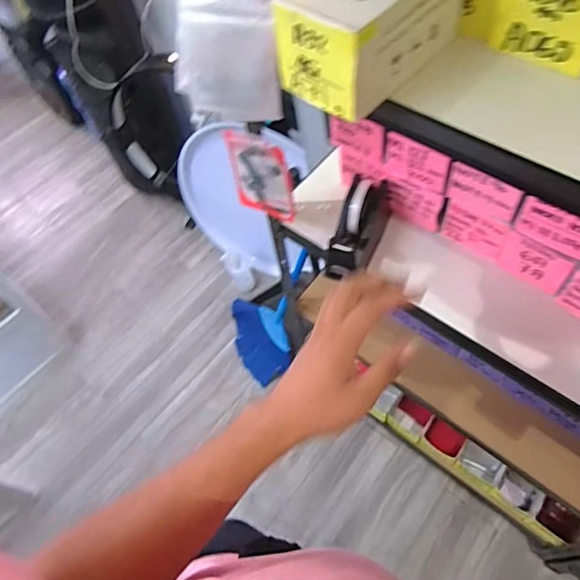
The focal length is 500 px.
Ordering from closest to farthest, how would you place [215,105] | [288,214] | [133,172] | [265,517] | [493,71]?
[493,71], [215,105], [288,214], [265,517], [133,172]

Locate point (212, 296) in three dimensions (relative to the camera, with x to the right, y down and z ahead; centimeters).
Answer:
(-26.9, 1.5, 174.7)

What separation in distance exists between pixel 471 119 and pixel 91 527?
477mm

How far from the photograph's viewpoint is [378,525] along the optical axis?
1.37 m

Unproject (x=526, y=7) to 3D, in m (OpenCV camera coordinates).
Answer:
(0.215, -0.257, 0.427)

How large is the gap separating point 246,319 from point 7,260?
1000mm

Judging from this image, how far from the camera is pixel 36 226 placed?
200.1cm

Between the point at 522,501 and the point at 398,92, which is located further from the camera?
the point at 522,501

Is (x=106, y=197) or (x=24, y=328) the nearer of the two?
(x=24, y=328)

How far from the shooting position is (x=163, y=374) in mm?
1635

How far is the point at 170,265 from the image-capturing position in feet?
6.05

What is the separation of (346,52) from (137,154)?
4.858ft

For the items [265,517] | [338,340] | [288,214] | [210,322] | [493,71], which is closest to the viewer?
[338,340]

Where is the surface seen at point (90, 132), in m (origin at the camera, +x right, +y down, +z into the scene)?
(-0.851, -0.677, 2.089)

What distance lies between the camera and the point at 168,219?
6.397 feet

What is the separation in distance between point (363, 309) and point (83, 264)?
165.0cm

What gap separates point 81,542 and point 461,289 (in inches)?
22.70

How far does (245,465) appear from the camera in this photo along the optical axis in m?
0.43

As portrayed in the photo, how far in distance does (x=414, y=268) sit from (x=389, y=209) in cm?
11.6

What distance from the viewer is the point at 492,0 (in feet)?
1.48

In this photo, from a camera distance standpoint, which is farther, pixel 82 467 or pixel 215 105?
pixel 82 467

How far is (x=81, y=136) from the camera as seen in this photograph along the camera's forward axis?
213.8cm

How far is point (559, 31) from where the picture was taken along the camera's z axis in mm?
426
